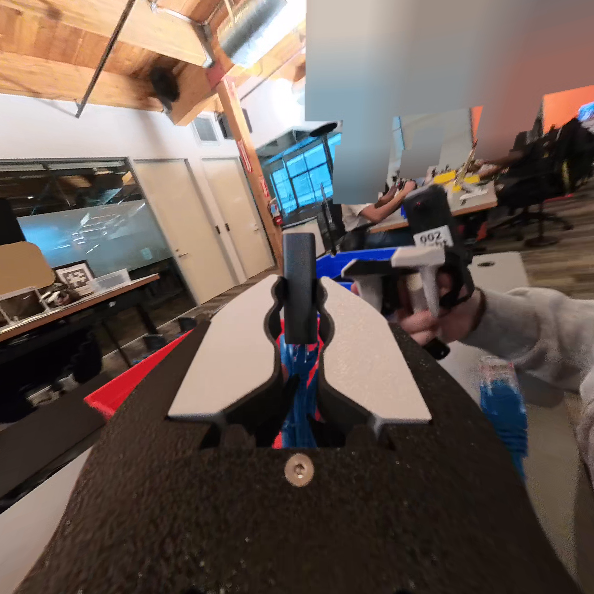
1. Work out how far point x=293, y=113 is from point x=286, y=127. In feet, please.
1.0 ft
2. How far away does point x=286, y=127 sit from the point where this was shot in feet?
15.0 ft
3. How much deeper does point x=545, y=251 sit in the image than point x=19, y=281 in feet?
3.3 ft
